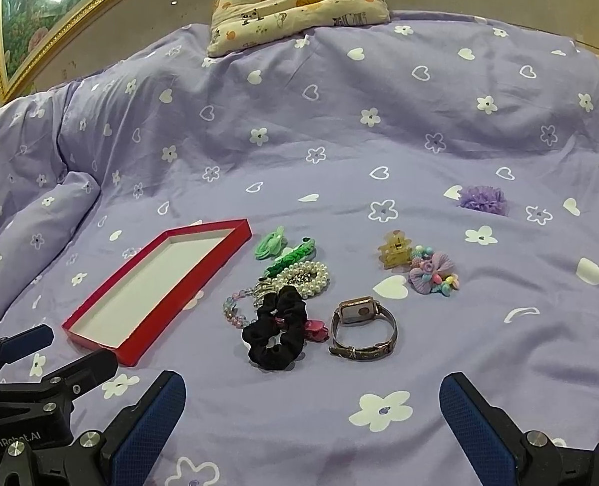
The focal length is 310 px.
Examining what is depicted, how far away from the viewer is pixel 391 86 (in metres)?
0.555

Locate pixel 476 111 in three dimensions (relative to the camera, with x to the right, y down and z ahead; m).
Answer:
(0.337, -0.269, 0.489)

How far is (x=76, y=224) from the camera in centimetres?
76.5

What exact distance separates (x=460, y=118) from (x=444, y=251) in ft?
1.112

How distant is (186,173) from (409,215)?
53.4 cm

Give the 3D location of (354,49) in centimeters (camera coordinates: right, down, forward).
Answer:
(11.5, -43.4, 57.6)

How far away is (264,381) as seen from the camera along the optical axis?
0.228 meters

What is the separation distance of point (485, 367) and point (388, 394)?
2.90 inches

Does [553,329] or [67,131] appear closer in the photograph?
[553,329]

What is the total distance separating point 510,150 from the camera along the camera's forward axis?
0.477 metres

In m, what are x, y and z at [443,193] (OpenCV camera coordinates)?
(0.238, -0.088, 0.469)

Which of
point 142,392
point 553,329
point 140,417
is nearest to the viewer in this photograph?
point 140,417

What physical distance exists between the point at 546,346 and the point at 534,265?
0.129 meters

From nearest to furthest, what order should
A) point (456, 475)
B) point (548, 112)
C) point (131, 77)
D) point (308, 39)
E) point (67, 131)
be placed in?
1. point (456, 475)
2. point (548, 112)
3. point (308, 39)
4. point (131, 77)
5. point (67, 131)

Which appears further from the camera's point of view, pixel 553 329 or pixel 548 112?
pixel 548 112

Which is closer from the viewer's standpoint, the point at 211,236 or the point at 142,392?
the point at 142,392

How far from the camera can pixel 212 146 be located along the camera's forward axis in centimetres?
68.7

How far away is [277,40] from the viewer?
65.4 cm

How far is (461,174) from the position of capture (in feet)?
1.594

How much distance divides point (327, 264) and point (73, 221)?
2.703 ft

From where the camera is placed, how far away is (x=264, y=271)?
1.185 ft

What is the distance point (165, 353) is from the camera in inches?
11.36

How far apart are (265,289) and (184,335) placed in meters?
0.105
